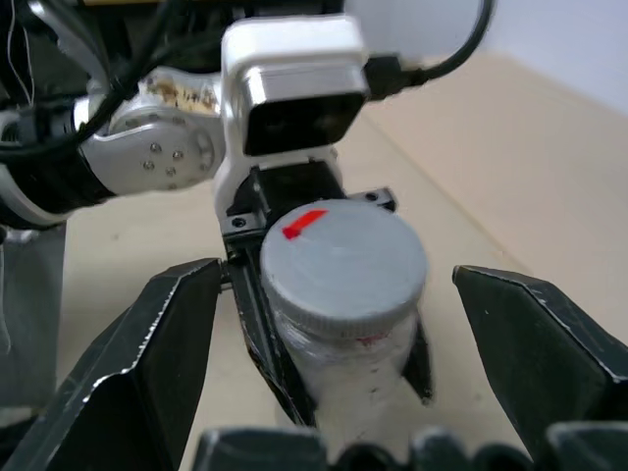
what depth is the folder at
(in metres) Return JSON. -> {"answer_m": null}
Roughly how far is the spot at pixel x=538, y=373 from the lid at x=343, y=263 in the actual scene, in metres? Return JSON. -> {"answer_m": 0.050}
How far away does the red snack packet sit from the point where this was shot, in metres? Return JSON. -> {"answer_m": null}
